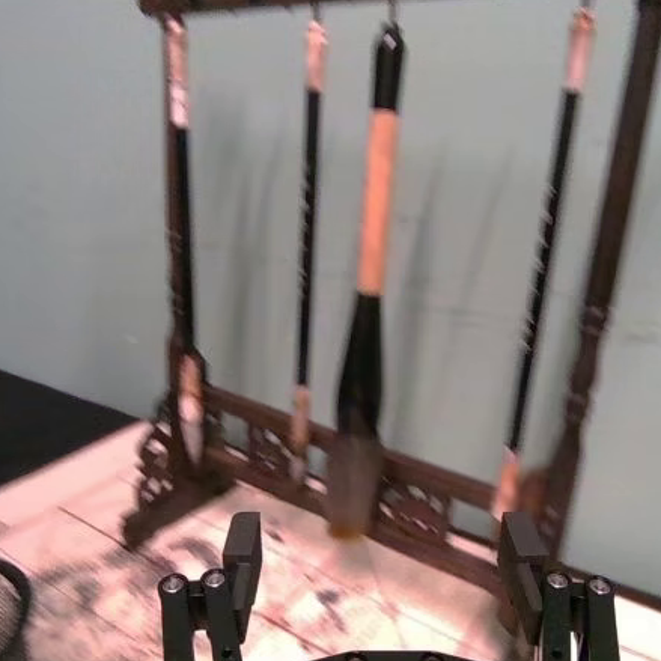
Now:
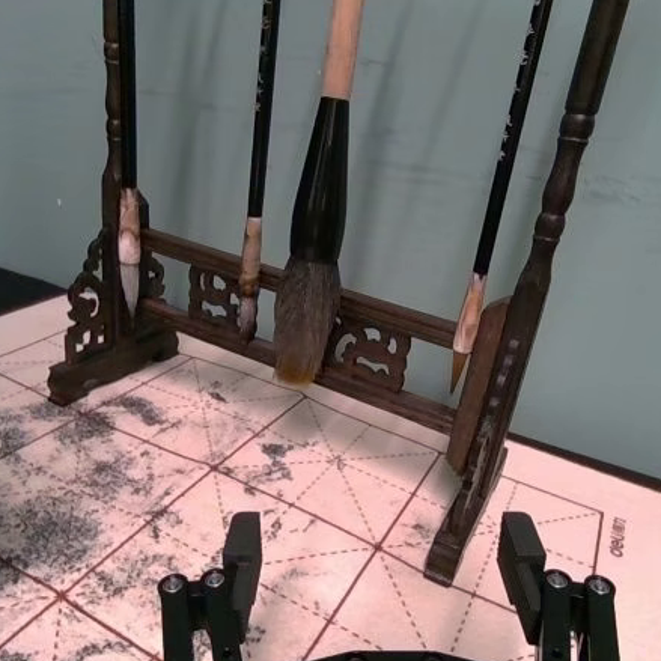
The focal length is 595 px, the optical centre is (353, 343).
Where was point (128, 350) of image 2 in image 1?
[193, 491]
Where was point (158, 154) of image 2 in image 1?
[218, 299]
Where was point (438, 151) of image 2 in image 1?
[475, 297]
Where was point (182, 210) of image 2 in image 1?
[240, 348]
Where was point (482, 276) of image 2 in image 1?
[516, 452]
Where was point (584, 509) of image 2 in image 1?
out of view
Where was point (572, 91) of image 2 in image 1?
[589, 285]
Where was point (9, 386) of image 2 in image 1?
[85, 530]
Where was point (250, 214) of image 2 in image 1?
[298, 383]
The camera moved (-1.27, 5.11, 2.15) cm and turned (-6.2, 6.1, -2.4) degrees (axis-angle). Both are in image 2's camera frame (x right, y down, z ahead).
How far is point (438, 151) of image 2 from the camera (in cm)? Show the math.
Same point in image 1: (475, 297)
Lens distortion: small
With the camera's turn undone = (475, 297) rotated by (6.2, -6.1, 2.4) degrees = (414, 237)
Shift in y = 237 - 151 = 86 px
Pixels from centre = 237 - 343 = -106 px
Depth = (focal length * move down - pixels from centre * move ahead) / shift = (595 * 5.11 - (-106) * 2.15) / 86 = (3040.45 - (-227.9)) / 86 = 3268.35 / 86 = 38.0 cm
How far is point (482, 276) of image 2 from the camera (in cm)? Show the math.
Same point in image 1: (516, 452)
Lens distortion: small
With the camera's turn undone = (516, 452) rotated by (6.2, -6.1, 2.4) degrees = (445, 390)
Shift in y = 390 - 276 = 114 px
Pixels from centre = 390 - 343 = 47 px
Depth = (focal length * move down - pixels from centre * move ahead) / shift = (595 * 5.11 - 47 * 2.15) / 114 = (3040.45 - 101.05) / 114 = 2939.4 / 114 = 25.8 cm
